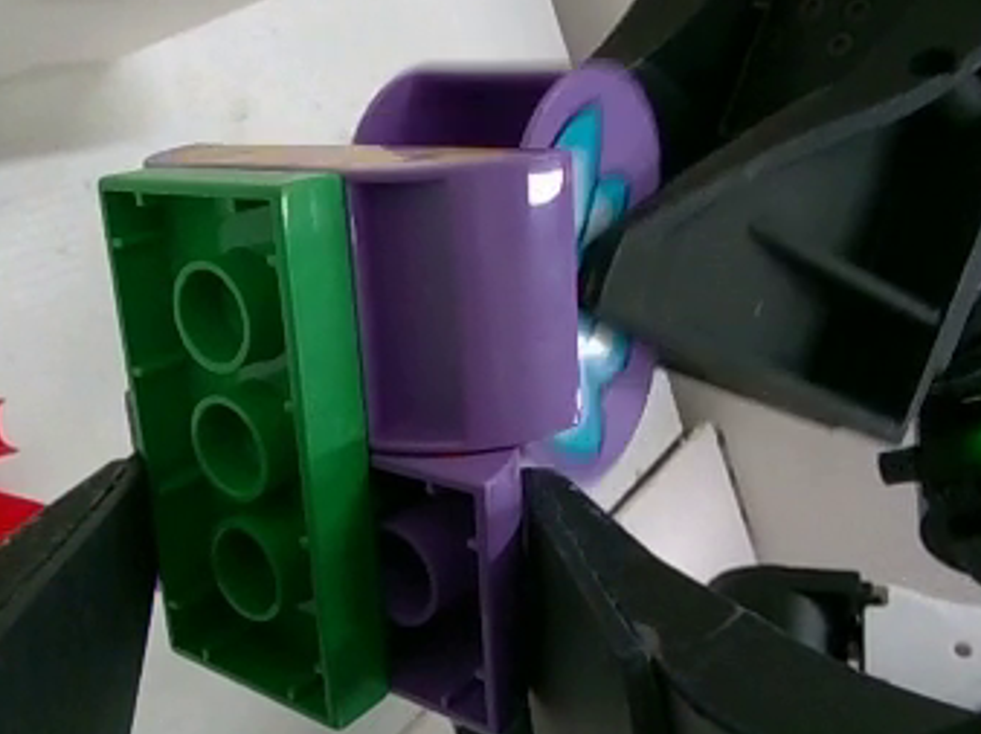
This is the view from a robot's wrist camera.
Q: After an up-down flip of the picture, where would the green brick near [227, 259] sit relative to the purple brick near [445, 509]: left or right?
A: left
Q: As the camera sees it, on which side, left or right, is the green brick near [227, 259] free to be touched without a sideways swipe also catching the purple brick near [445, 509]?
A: left
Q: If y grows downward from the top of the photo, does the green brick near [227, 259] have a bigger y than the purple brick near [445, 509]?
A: no
